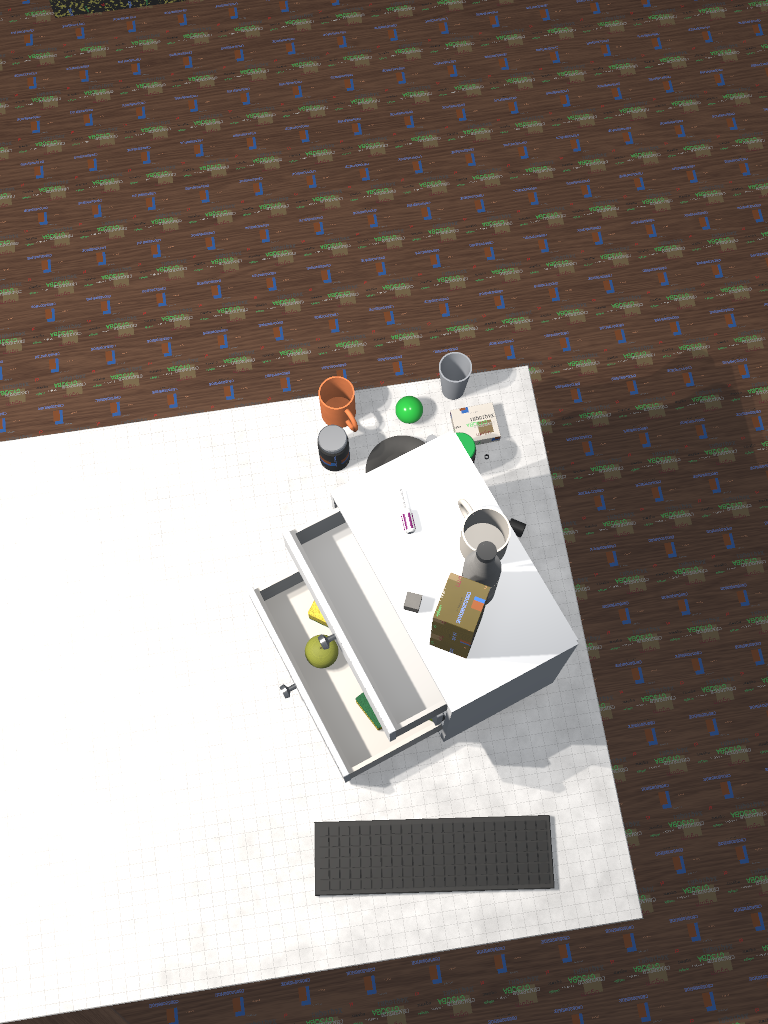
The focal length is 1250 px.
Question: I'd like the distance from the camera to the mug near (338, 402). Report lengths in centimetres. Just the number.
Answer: 258

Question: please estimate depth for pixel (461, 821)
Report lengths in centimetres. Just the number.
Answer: 231

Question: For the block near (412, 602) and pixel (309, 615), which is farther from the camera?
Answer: pixel (309, 615)

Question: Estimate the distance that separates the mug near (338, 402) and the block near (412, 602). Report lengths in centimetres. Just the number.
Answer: 65

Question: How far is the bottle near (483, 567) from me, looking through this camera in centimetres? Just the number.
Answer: 191

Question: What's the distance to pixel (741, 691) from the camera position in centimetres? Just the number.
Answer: 314

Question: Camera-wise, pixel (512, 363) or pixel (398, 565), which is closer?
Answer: pixel (398, 565)

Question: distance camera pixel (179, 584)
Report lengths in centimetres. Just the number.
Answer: 247

